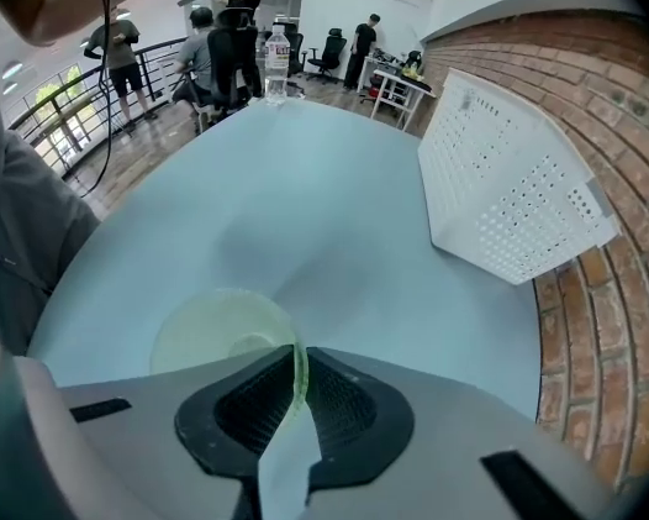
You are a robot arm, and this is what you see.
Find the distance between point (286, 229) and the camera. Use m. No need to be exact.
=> About 0.23 m
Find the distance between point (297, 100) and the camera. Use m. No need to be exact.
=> About 0.46 m
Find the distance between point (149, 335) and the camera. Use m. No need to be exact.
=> About 0.14 m
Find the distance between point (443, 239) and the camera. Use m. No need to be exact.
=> About 0.25 m
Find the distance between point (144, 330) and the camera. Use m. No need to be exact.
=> About 0.14 m
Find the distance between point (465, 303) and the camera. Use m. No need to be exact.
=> About 0.24 m
